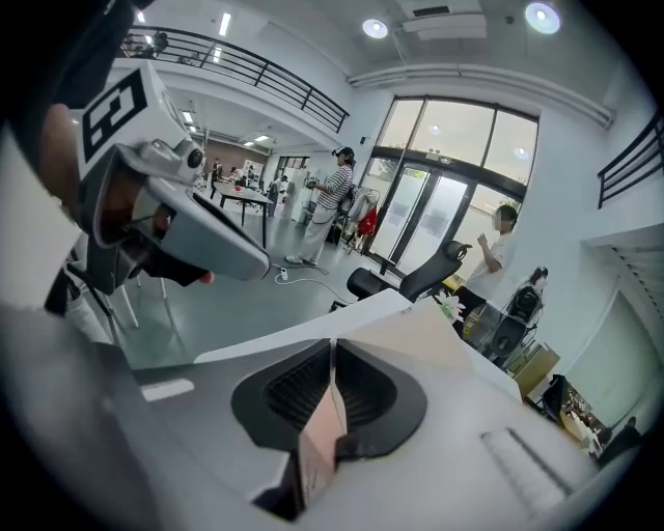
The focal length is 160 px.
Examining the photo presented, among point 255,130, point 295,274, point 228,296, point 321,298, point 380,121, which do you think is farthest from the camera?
point 255,130

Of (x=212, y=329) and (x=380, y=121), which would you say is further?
(x=380, y=121)

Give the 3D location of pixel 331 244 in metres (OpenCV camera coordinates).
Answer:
(-0.075, -0.404, 3.510)

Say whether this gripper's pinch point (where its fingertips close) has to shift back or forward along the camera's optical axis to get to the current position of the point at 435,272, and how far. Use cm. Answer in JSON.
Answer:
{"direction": "forward", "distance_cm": 93.2}

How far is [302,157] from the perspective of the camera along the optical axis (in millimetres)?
4876

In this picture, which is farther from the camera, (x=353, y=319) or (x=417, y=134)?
(x=417, y=134)

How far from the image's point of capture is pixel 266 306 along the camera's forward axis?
1251 millimetres

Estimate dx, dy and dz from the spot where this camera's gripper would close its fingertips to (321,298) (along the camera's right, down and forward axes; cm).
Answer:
(-14.0, 33.5, 153.5)

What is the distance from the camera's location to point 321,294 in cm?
170.3

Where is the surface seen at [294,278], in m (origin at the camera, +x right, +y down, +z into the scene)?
(-0.475, 0.192, 1.781)

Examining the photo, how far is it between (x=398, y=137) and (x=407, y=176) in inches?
41.86

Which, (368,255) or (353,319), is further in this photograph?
(368,255)

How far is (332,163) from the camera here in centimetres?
393.9

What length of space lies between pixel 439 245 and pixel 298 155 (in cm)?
544.1

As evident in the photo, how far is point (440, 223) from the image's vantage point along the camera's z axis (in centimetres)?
255.9

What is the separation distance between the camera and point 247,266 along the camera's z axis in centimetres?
10.8

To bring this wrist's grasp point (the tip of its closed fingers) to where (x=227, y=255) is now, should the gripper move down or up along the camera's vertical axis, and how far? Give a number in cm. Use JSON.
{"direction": "up", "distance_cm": 5.7}

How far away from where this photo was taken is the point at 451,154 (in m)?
2.195

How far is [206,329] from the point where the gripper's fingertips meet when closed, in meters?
1.189

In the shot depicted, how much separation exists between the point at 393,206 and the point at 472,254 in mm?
1834

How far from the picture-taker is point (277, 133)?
3718 millimetres

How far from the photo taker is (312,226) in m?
1.968

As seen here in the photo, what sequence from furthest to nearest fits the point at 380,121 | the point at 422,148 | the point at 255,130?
the point at 255,130 → the point at 380,121 → the point at 422,148

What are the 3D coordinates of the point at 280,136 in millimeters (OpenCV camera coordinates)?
(-1700, -3952, 3972)

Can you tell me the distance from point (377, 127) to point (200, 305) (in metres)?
4.597

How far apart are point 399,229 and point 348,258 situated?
1280mm

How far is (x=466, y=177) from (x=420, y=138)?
1326 mm
